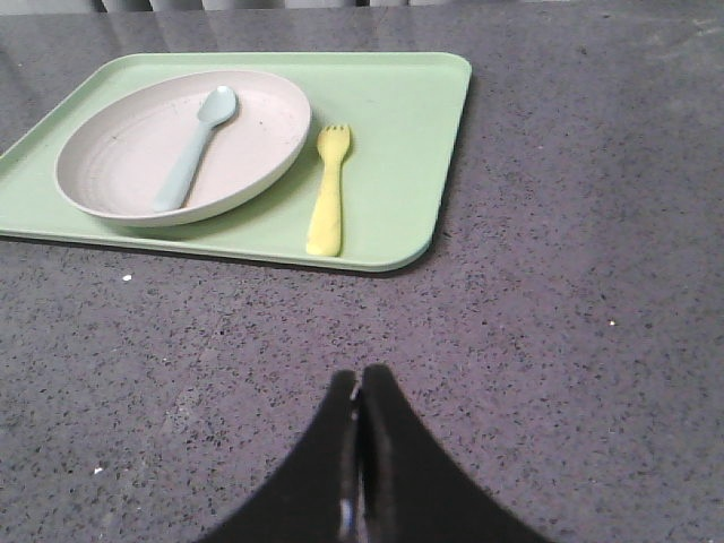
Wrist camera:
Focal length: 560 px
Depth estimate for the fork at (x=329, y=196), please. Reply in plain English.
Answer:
About 39.1 cm.
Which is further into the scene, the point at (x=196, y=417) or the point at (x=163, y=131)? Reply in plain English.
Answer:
The point at (x=163, y=131) is the farther one.
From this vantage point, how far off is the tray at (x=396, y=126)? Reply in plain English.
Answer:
About 45.2 cm.
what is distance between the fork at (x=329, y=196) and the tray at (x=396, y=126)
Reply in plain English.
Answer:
I get 10.2 cm.
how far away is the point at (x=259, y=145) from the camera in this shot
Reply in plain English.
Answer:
The depth is 45.1 cm.
